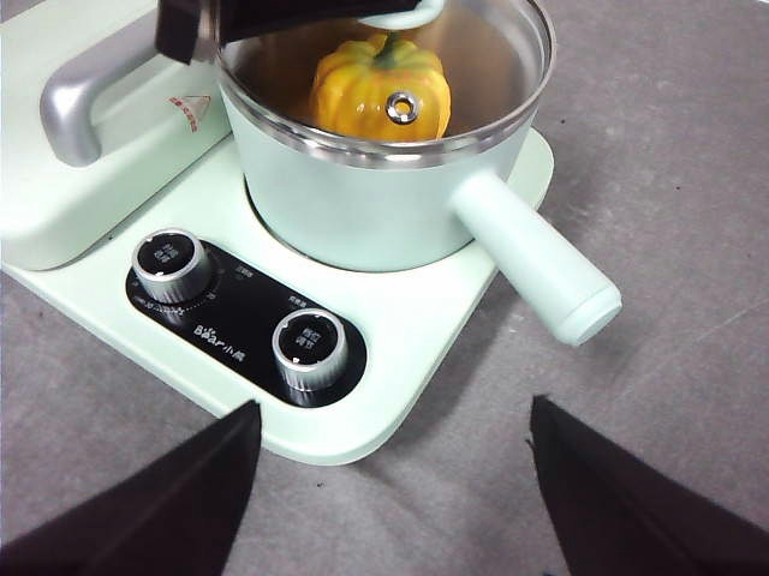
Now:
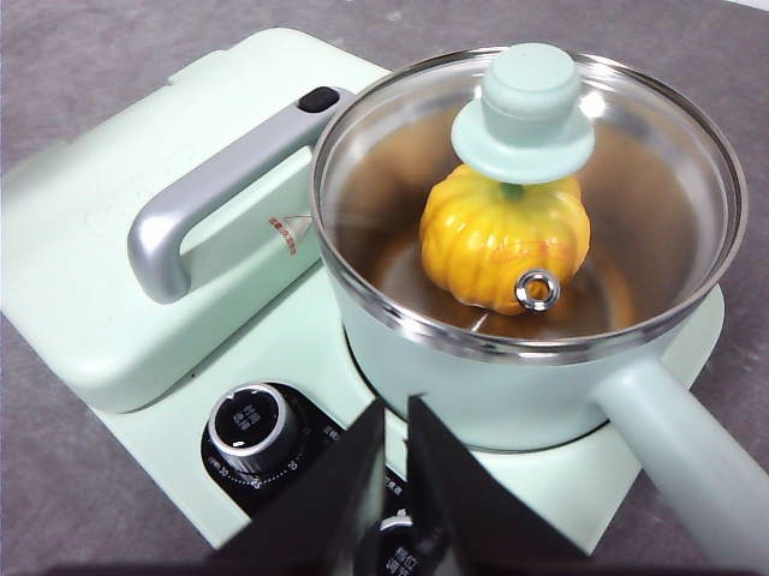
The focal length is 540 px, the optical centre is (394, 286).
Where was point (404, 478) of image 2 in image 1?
[303, 294]
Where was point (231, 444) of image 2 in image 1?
[154, 273]
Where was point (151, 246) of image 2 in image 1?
[64, 110]
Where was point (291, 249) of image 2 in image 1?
[192, 125]
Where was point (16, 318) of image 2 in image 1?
out of view
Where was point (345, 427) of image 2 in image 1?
[255, 266]
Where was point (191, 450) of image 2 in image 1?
[117, 292]
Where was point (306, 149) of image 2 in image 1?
hidden
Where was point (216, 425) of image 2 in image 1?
[139, 260]
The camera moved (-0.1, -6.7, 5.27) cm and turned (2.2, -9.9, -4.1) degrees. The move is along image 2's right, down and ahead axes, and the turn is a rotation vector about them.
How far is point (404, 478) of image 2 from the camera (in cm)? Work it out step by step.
Match in image 1: (303, 294)
Lens distortion: small
With the camera's turn undone = (303, 294) rotated by (-2.2, 9.9, 4.1) degrees = (396, 311)
Disparity in y = 311 − 478 = -167 px
Pixels from centre = 311 − 286 = 25 px
Depth = (focal length × move down − pixels from centre × move ahead) ÷ disparity = (540 × (-6.7) − 25 × 5.27) ÷ (-167) = (-3618 − 131.75) ÷ (-167) = -3749.75 ÷ (-167) = 22.5 cm
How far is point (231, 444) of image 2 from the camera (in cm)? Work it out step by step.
Match in image 1: (154, 273)
Lens distortion: small
With the camera's turn undone = (154, 273) rotated by (-2.2, 9.9, 4.1) degrees = (260, 281)
Disparity in y = 281 − 444 = -163 px
Pixels from centre = 281 − 286 = -5 px
Depth = (focal length × move down − pixels from centre × move ahead) ÷ disparity = (540 × (-6.7) − (-5) × 5.27) ÷ (-163) = (-3618 − (-26.35)) ÷ (-163) = -3591.65 ÷ (-163) = 22.0 cm
